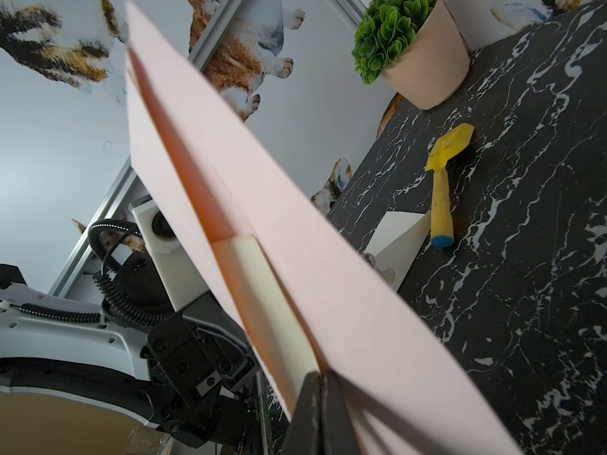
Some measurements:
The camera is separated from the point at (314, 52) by 25 in.
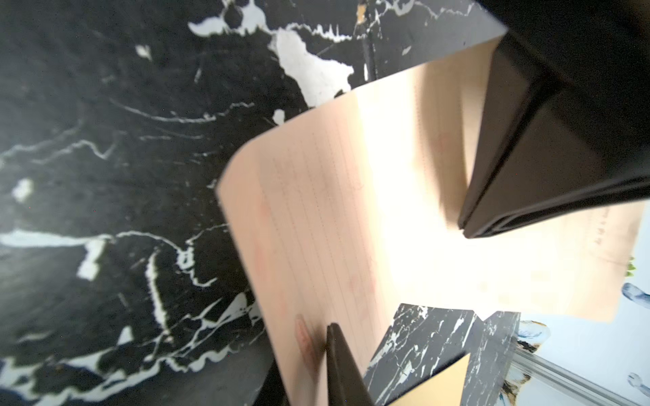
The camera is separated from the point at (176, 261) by 3 in.
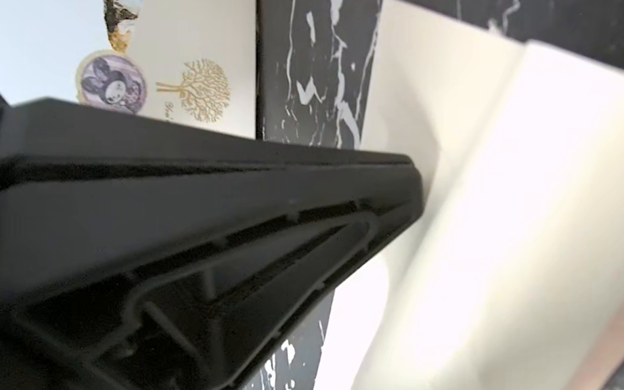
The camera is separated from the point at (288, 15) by 7 in.
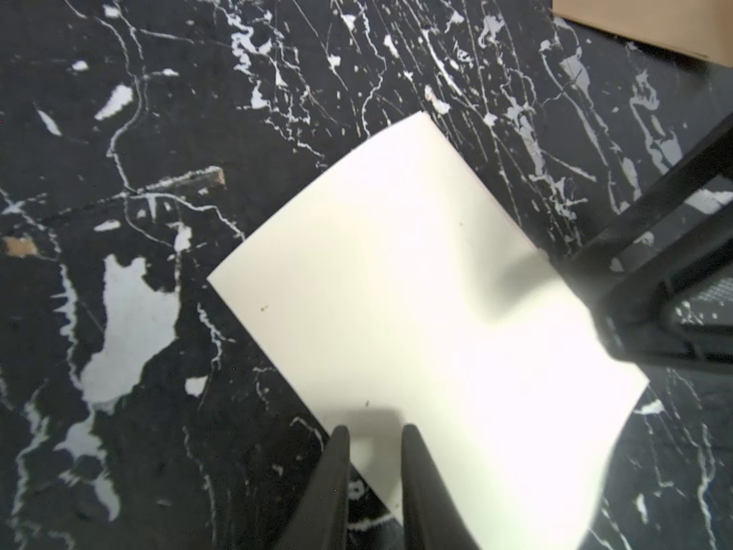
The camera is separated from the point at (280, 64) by 5 in.
